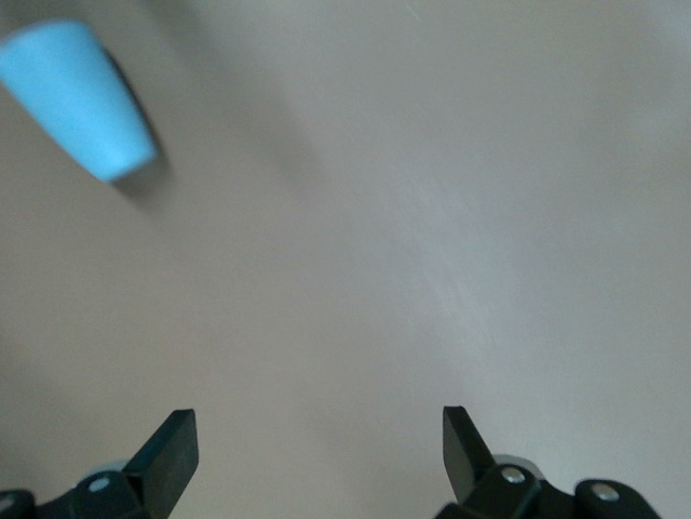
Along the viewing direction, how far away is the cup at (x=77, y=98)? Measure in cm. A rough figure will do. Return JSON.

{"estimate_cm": 32}

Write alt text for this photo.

A robot gripper's black fingers face a bare grey surface with something light blue in one corner.

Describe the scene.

A light blue, tapered, cup-like object lies on a plain greyish surface near the upper left corner. Two black gripper fingers with visible screws reach in from the bottom edge. The rest of the surface is empty, with a soft sheen of reflected light.

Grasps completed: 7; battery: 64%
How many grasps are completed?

7 grasps have been completed.

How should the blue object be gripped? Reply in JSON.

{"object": "light blue tapered object", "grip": "close the fingers across its sides", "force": "gentle, in case it crushes", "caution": "it may roll if nudged"}

